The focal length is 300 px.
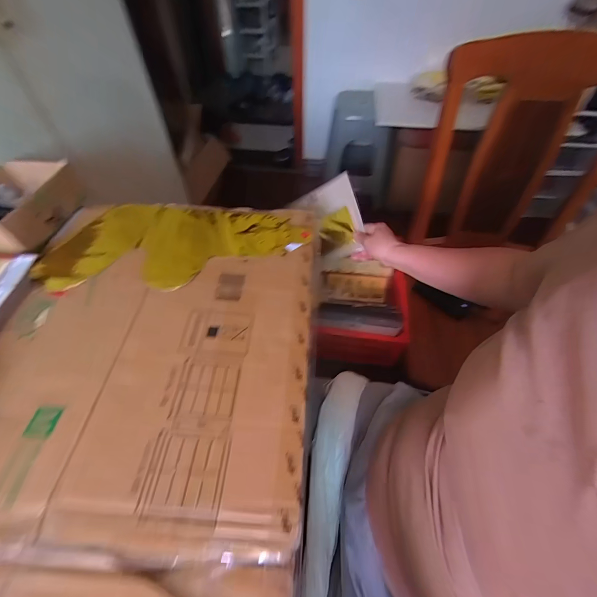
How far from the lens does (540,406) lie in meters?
0.198

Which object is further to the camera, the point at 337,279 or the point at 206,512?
the point at 337,279

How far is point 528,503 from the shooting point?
0.179m

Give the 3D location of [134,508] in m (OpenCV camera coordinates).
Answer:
(-0.162, 0.207, 0.298)

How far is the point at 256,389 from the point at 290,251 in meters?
0.248

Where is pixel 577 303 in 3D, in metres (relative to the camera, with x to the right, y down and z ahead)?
(0.186, 0.003, 0.202)

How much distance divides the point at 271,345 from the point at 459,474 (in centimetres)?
25.1

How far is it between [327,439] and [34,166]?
0.738 meters

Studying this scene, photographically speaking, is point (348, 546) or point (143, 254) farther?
point (143, 254)

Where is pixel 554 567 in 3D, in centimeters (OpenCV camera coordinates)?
(13.2, 13.9, 15.7)

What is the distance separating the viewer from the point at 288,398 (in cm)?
36.9

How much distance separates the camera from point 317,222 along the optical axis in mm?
573

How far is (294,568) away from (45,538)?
0.766 ft

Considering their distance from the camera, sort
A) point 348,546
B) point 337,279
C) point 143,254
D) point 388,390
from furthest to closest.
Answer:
1. point 337,279
2. point 388,390
3. point 143,254
4. point 348,546

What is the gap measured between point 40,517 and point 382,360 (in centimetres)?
69.7

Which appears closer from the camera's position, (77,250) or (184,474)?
(184,474)

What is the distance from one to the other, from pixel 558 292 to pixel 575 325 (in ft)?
0.100

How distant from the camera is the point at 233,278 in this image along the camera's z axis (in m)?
0.480

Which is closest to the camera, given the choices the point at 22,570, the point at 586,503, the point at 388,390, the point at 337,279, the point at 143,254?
the point at 586,503

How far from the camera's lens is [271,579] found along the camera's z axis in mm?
273

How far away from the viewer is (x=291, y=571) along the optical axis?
0.278m

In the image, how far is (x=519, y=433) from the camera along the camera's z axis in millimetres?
199

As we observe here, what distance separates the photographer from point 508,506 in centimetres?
18.5
